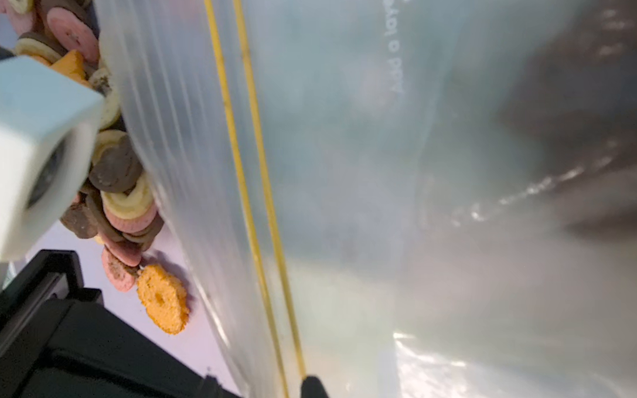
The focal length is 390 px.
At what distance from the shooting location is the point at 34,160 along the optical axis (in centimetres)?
6.0

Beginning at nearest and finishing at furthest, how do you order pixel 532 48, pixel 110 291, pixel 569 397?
pixel 532 48, pixel 569 397, pixel 110 291

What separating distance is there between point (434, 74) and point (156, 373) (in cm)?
11.5

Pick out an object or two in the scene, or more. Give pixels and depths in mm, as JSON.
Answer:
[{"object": "ziploc bag", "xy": [366, 75], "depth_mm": 129}]

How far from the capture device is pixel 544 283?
5.16 inches

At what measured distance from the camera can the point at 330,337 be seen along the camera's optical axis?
0.174 meters

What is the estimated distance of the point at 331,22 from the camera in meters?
0.127

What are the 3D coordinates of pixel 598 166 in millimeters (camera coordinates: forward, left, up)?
(115, -70, 8)

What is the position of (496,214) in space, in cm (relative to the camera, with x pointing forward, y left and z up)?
(12.9, -5.1, -0.4)

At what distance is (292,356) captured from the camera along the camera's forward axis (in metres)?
0.187

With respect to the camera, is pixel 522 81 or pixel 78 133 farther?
pixel 522 81

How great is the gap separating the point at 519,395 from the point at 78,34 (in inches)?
9.03

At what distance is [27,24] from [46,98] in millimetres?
170

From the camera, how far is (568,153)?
11.6cm

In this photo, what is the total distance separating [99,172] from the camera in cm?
17.8

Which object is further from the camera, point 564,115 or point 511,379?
point 511,379

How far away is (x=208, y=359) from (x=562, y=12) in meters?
0.210

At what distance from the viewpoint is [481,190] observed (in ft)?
0.420
